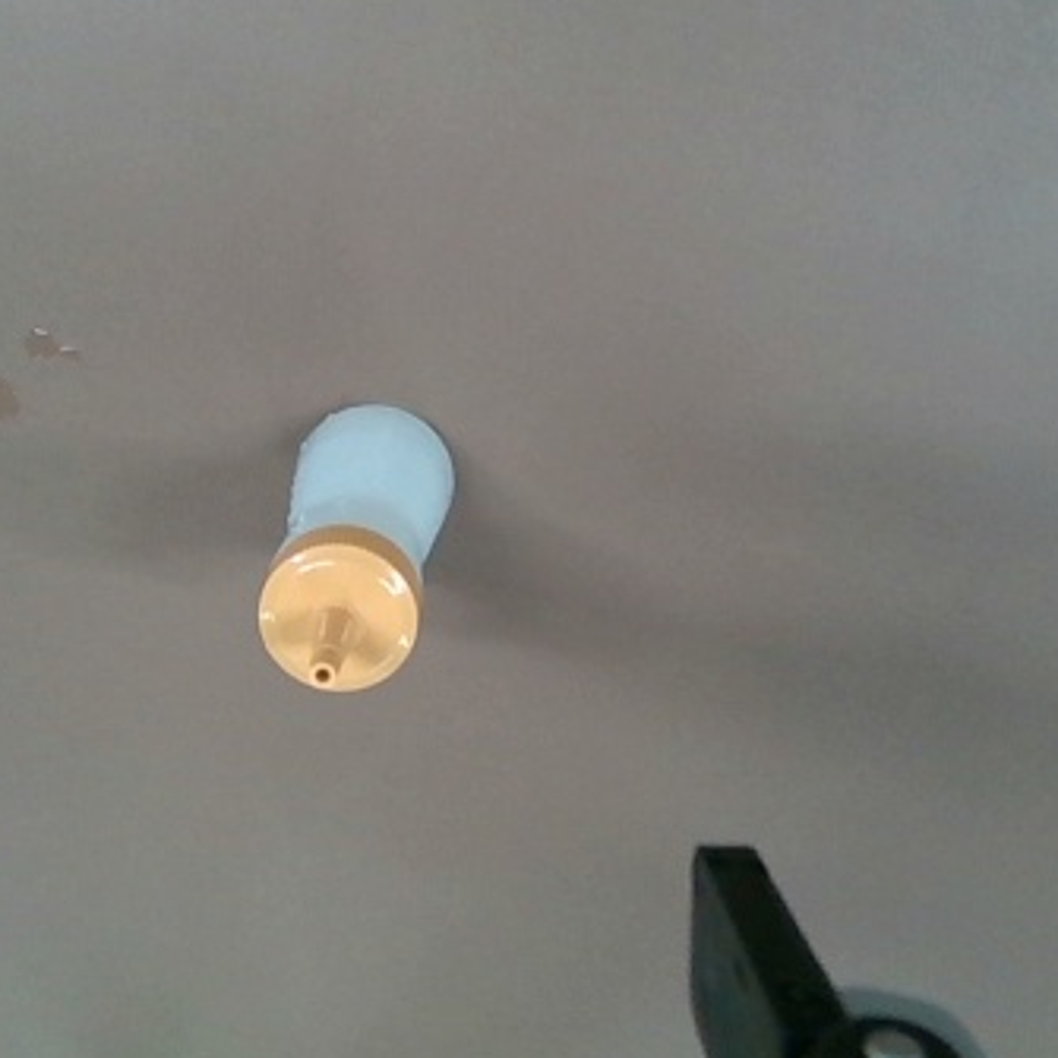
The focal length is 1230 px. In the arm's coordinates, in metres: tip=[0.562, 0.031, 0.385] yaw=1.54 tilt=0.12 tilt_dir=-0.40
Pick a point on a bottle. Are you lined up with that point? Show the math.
Bottle: pixel (348, 551)
Spot straight below the gripper: (429, 361)
Error right in the picture: about -0.022 m
Error up in the picture: about -0.035 m
Picture right, in the arm's axes = (cos(yaw), sin(yaw)) = (cos(1.54), sin(1.54)) = (0.031, 1.000)
Picture up, in the arm's axes = (-sin(yaw), cos(yaw)) = (-1.000, 0.031)
Move = error right * picture right + error up * picture up = -0.022 * (0.031, 1.000) + (-0.035) * (-1.000, 0.031) = (0.034, -0.023) m
Goal = tip + move = (0.562, 0.031) + (0.034, -0.023) = (0.596, 0.008) m
Distance to move = sqrt(0.034^2 + (-0.023)^2) = 0.041 m
Lined up (within 0.02 m)? 0.041 >= 0.02, so no
